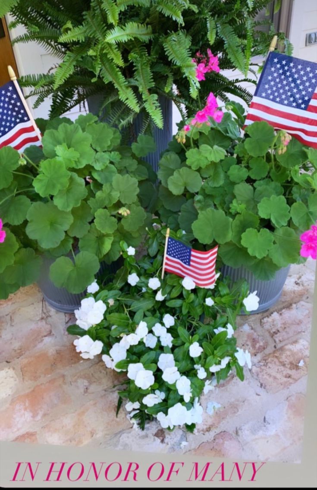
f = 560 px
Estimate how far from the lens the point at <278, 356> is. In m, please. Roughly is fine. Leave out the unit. 1.7
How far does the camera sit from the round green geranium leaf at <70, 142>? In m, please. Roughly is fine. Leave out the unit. 1.6
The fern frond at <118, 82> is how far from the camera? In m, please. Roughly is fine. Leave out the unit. 1.7
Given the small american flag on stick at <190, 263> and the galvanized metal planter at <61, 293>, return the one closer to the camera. small american flag on stick
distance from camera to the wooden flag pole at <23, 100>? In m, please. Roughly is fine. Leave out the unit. 1.6
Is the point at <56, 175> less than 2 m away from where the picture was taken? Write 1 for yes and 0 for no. 1
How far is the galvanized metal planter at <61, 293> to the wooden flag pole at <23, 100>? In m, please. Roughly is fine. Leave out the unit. 0.6
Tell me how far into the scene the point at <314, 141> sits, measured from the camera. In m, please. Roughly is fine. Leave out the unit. 1.6
